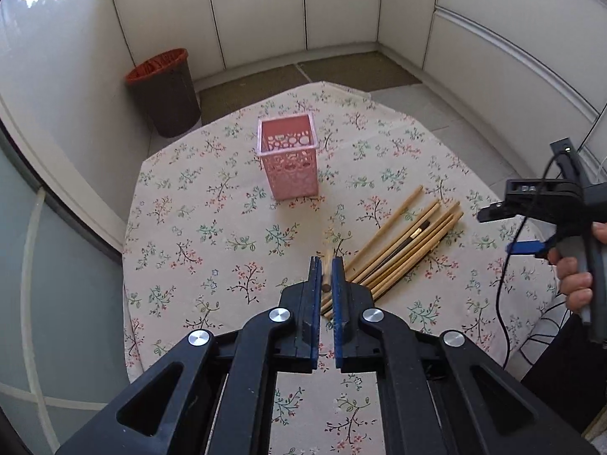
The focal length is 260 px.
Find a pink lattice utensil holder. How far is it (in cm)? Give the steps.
Position in the image: (287, 140)
Edge pixels: (283, 116), (293, 197)
Span in pixels = √((293 − 283)² + (197 − 116)²) = 82 px
Physical span ≈ 11.8 cm
Distance = focal length × physical span ÷ span in pixels = 260 × 11.8 ÷ 82 = 37.4 cm
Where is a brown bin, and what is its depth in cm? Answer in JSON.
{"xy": [159, 85], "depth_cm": 68.9}
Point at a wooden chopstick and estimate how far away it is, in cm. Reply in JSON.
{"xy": [429, 210], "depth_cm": 36.8}
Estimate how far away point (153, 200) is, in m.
0.388
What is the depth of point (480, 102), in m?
0.790
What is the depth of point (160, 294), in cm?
29.2
